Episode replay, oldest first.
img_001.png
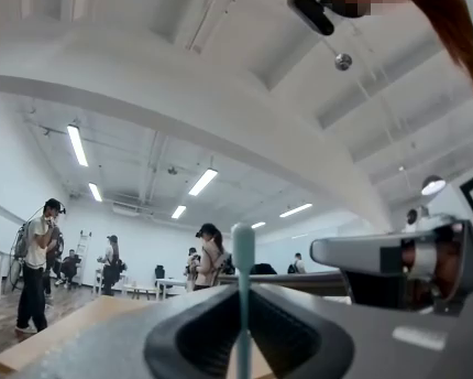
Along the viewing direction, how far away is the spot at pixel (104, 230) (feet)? 13.1 feet
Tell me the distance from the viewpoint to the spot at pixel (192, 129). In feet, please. 4.2 feet
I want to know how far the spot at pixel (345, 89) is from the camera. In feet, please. 7.2 feet
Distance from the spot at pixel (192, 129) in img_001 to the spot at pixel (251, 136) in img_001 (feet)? 1.9 feet
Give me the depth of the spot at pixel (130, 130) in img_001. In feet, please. 8.8 feet
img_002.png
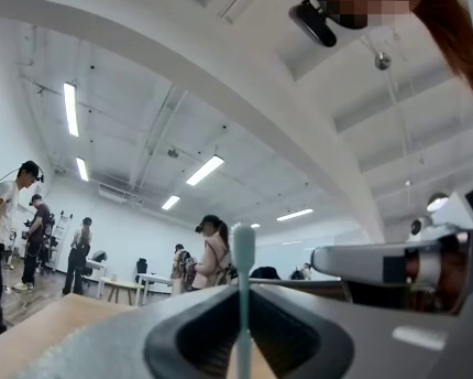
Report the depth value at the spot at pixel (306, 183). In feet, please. 13.6 feet
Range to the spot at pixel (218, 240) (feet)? 4.2 feet
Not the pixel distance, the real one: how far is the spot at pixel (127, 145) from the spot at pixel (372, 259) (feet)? 13.4 feet
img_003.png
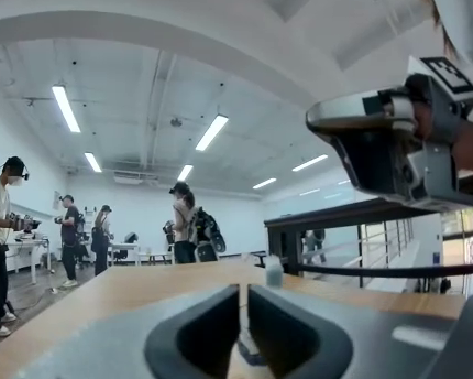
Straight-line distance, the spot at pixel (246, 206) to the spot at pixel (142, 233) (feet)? 10.9 feet
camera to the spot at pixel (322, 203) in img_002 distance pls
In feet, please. 16.2 feet
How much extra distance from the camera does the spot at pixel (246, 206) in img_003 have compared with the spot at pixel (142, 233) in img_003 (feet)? 4.4 feet
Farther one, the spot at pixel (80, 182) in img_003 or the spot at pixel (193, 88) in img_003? The spot at pixel (80, 182) in img_003
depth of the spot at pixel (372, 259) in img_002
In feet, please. 0.3 feet
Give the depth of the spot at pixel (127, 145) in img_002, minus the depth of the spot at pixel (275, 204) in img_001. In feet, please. -7.4 feet
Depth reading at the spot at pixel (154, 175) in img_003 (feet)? 15.0 feet
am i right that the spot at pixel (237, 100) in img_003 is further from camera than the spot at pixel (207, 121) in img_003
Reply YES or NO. NO
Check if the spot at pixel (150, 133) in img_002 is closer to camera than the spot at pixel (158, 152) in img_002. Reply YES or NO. YES
